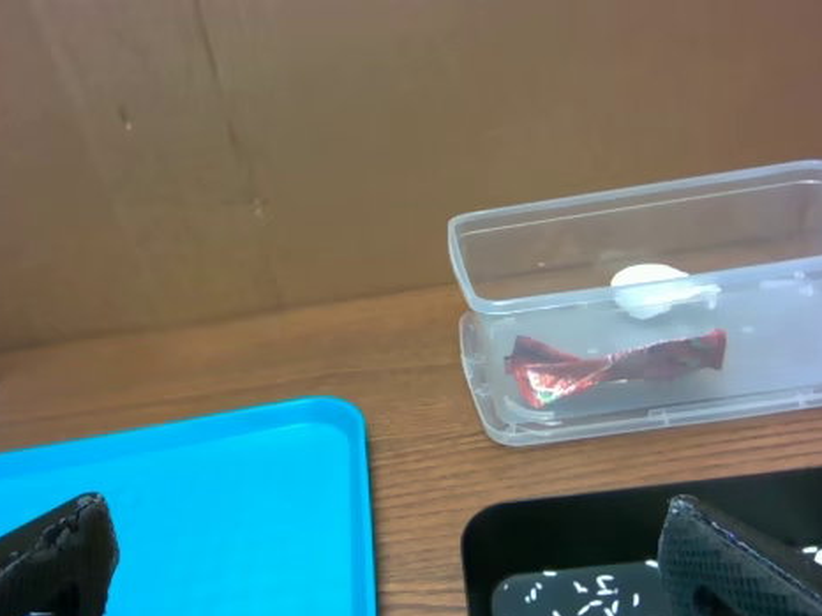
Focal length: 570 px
distance gripper fingertips→the red wrapper, in inches? Just the number.
Answer:
11.8
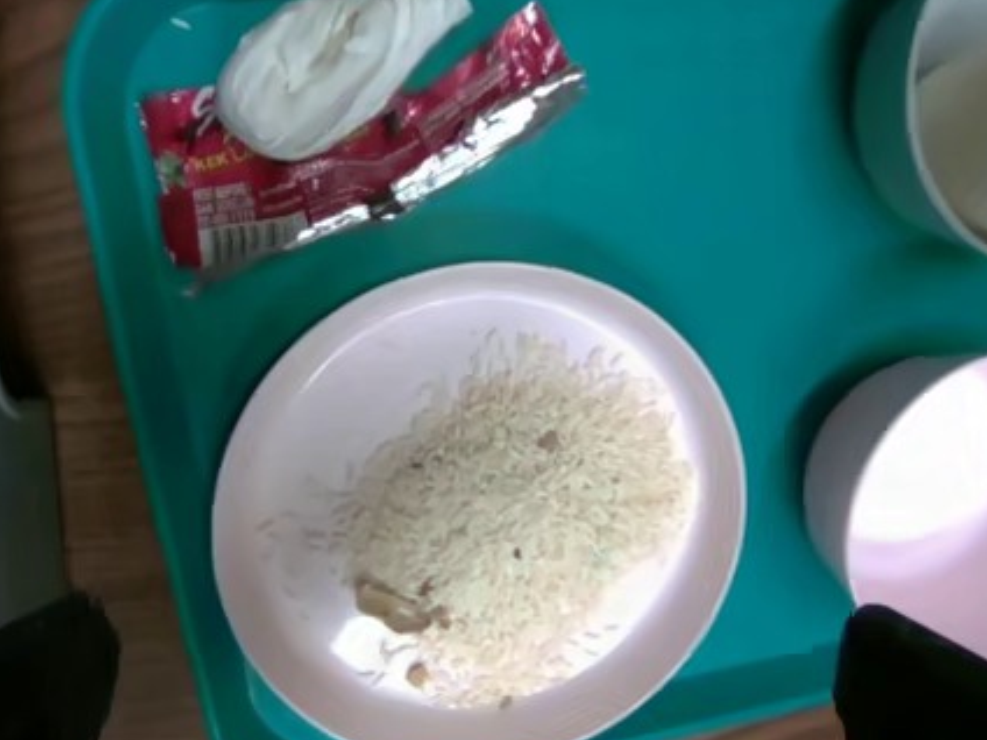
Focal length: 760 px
distance gripper fingertips→the red-and-white wrapper, in inches? Just the number.
Answer:
6.6
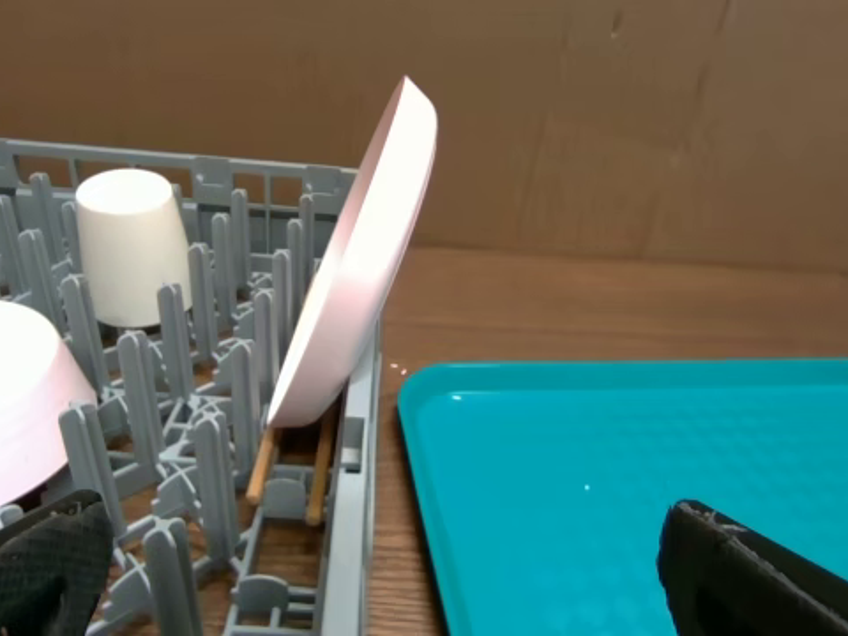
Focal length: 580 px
distance gripper fingertips→the small white cup, in inches? Just the number.
Answer:
12.2
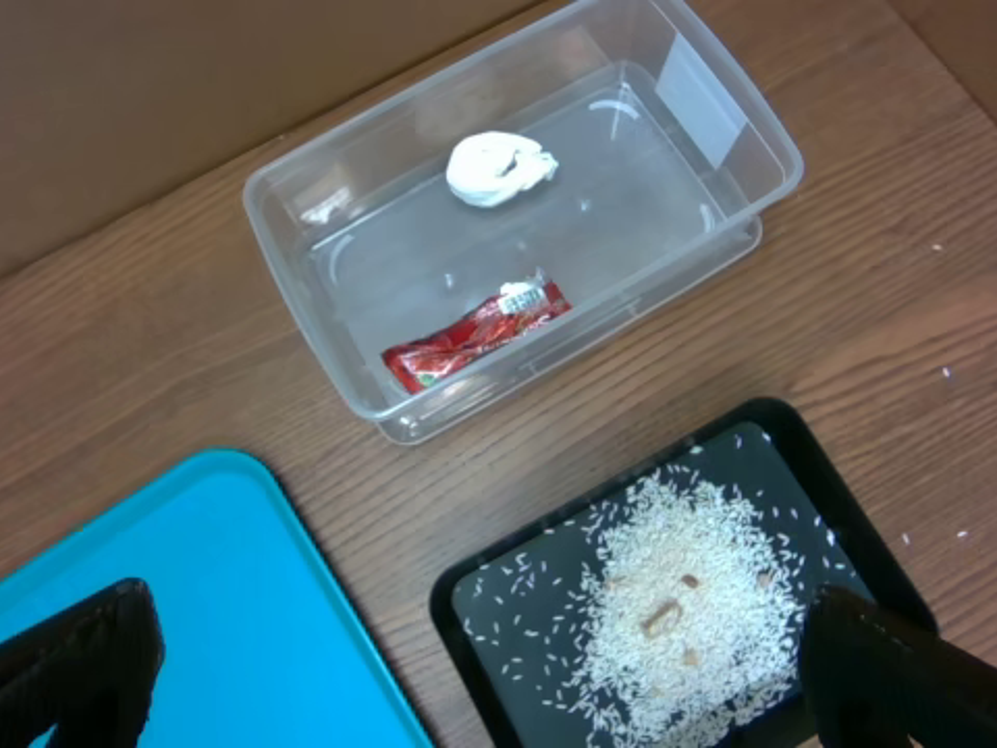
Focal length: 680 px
distance gripper fingertips→the black tray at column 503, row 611, in inches? Just the number.
Answer:
15.1
